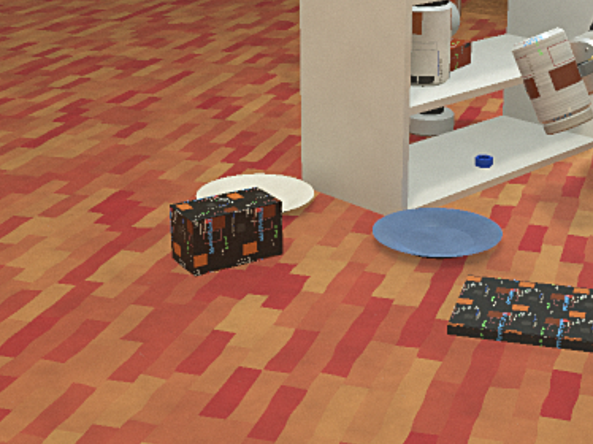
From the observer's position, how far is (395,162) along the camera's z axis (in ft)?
4.917

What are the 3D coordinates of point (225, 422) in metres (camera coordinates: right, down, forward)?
(-0.066, 0.189, 1.055)

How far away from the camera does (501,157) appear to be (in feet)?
5.700

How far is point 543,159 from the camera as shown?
5.667 feet

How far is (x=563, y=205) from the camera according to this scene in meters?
1.569

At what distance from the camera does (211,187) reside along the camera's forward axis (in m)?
1.613

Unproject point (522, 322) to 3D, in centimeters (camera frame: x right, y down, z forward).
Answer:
(25.0, 11.2, 120.0)

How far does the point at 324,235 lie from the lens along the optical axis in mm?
1479

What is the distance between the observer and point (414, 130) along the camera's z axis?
189.1cm

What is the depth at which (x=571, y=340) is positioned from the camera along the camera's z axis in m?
1.162

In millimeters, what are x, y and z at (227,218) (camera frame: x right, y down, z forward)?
(-84, -5, 1360)

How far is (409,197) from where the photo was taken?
5.166ft
